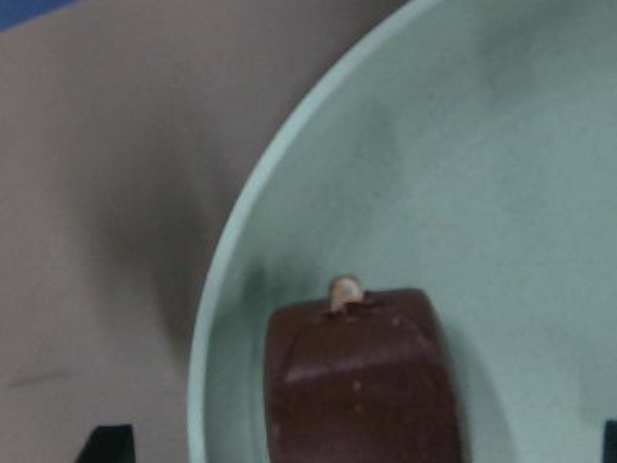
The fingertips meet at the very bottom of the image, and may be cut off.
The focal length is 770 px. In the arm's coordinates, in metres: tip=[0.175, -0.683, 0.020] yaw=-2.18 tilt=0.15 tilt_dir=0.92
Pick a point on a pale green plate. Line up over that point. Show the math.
Pale green plate: pixel (573, 146)
Where the gripper would land: (363, 440)
Gap right in the image ~ 0.043 m
Gap up in the image ~ 0.061 m
Image right, in the arm's axes = (cos(yaw), sin(yaw)) = (cos(-2.18), sin(-2.18)) = (-0.572, -0.820)
Image up, in the arm's axes = (-sin(yaw), cos(yaw)) = (0.820, -0.572)
Move = gap right * image right + gap up * image up = 0.043 * (-0.572, -0.820) + 0.061 * (0.820, -0.572) = (0.025, -0.070) m
Goal = tip + move = (0.175, -0.683) + (0.025, -0.070) = (0.200, -0.753) m
Distance to move = sqrt(0.025**2 + (-0.070)**2) = 0.074 m
Lined up before the move (within 0.02 m)? 0.074 >= 0.02, so no
